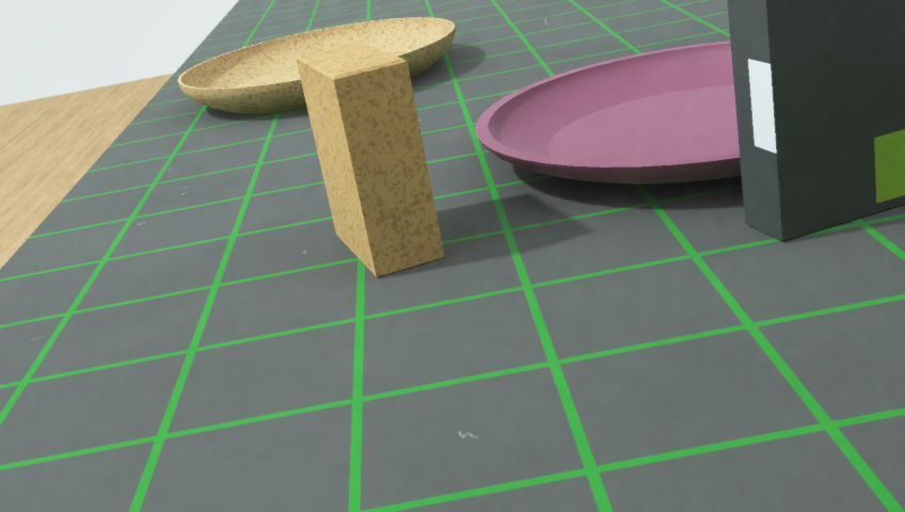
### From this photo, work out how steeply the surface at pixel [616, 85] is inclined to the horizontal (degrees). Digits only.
27

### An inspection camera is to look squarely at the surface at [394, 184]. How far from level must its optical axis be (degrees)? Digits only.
0

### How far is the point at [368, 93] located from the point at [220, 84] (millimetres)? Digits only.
337

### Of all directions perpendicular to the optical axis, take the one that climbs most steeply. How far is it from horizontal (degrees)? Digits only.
69

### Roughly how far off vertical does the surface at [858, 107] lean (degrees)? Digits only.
0

